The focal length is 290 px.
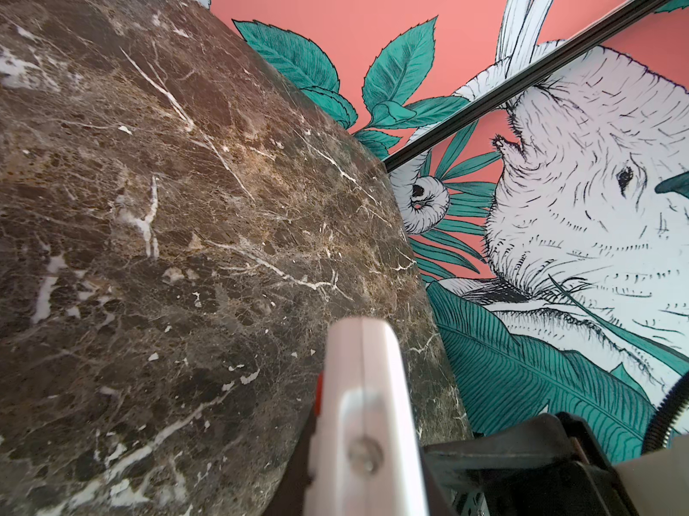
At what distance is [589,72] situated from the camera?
643 millimetres

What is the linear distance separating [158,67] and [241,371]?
0.292 m

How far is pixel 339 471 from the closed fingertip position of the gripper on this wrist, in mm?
46

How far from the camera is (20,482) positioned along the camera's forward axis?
145 mm

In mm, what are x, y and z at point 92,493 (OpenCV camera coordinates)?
(-133, 116, 161)

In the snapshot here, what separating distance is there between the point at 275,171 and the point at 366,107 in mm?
405

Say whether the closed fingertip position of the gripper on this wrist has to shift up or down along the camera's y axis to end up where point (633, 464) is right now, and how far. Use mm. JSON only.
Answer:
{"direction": "down", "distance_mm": 42}

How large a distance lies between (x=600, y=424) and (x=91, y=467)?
31.48 inches

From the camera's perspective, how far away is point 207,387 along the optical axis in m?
0.227

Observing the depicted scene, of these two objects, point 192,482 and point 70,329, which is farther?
point 70,329

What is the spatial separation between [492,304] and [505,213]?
0.710ft

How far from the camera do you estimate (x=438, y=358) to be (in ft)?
2.083

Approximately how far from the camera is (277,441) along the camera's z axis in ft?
0.845

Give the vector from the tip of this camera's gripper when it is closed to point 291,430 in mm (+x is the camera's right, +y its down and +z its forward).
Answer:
(-51, 100, 178)

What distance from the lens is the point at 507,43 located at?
625mm

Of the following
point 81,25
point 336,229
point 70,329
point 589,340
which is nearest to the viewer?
point 70,329

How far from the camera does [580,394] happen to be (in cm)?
59.7

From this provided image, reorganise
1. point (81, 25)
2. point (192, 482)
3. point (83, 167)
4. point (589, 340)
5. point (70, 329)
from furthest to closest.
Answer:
point (589, 340) > point (81, 25) > point (83, 167) > point (70, 329) > point (192, 482)

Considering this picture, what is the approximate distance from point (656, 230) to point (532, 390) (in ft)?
1.300

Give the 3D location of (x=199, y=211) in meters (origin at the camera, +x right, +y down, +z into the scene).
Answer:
(-0.135, -0.041, 0.276)

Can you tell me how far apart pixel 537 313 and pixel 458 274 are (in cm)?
19.6

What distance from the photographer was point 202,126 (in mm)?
316

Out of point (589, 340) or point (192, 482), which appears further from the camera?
point (589, 340)

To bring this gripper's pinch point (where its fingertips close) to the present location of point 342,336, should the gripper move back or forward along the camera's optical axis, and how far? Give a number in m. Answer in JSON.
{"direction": "back", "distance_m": 0.029}

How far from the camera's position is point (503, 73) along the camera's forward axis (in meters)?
0.699

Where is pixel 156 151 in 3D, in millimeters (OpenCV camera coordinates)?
(-166, -89, 260)
